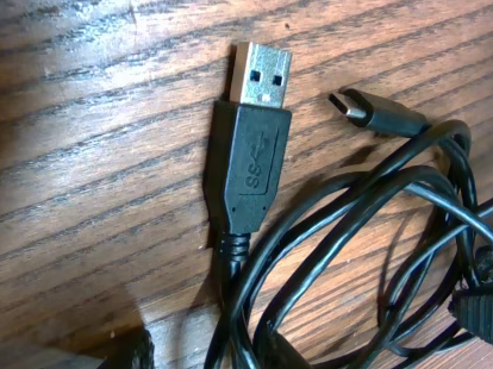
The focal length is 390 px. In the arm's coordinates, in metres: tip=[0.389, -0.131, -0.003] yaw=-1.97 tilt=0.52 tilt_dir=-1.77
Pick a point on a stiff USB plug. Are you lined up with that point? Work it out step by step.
Stiff USB plug: at (255, 130)
Spot straight below the gripper: (189, 329)
Gap right in the picture ≈ 0.012 m
Gap up in the picture ≈ 0.052 m
Picture right, in the arm's axes = (cos(yaw), sin(yaw)) = (cos(-1.97), sin(-1.97)) = (-0.389, -0.921)
Picture up, in the arm's axes = (-sin(yaw), cos(yaw)) = (0.921, -0.389)
Move = gap right × picture right + gap up × picture up = 0.012 × (-0.389, -0.921) + 0.052 × (0.921, -0.389) = (0.043, -0.031) m
New position = tip + move = (0.389, -0.131) + (0.043, -0.031) = (0.432, -0.162) m
Distance to move = √(0.043² + (-0.031)²) = 0.053 m
Lined up (within 0.02 m)? 0.053 ≥ 0.02, so no
